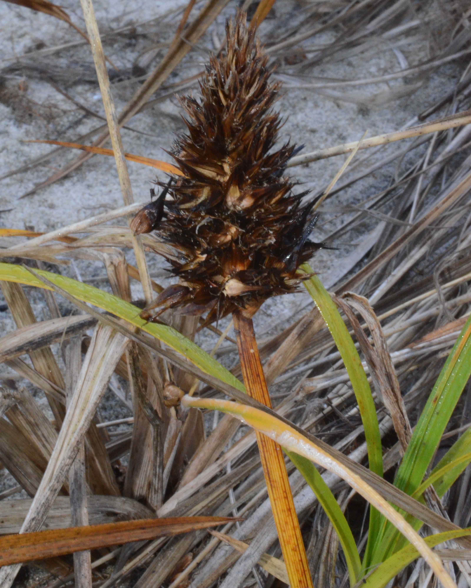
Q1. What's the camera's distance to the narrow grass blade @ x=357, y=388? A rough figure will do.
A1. Somewhere near 14 cm.

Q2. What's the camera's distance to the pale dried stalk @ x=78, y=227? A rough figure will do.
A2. Roughly 16 cm.

